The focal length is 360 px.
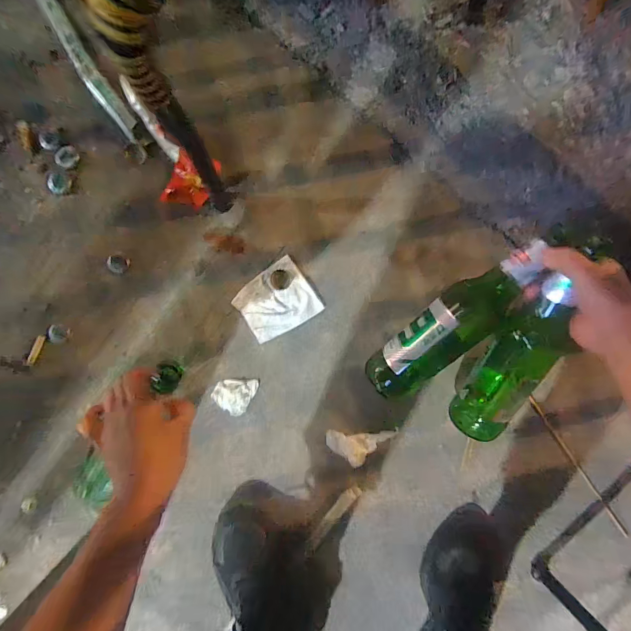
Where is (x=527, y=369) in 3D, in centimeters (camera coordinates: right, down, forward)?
(23.1, 5.9, 39.1)

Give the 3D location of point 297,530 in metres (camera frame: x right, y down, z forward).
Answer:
(-0.025, 0.299, 0.498)

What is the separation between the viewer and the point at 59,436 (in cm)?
49.9

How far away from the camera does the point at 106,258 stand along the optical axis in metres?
0.47

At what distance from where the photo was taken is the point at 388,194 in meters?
0.48

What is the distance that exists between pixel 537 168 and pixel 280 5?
0.39 metres

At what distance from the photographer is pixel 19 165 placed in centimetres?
46.1

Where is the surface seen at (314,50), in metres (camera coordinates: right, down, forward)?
(-0.001, -0.335, 0.453)

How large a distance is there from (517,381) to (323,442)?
25.9cm

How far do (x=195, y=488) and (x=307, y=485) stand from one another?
160 mm

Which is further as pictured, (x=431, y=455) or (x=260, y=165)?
(x=431, y=455)

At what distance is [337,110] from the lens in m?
0.47

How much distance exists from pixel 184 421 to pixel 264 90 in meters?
0.41

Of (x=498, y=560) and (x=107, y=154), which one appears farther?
(x=498, y=560)

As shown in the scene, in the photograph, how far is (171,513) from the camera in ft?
1.68

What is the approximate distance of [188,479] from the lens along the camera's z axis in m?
0.51

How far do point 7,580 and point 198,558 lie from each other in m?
0.27

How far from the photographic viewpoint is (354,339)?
0.49 meters

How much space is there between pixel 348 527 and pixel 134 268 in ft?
1.54

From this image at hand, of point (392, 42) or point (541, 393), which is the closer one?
point (392, 42)

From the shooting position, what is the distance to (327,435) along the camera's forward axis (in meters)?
0.50
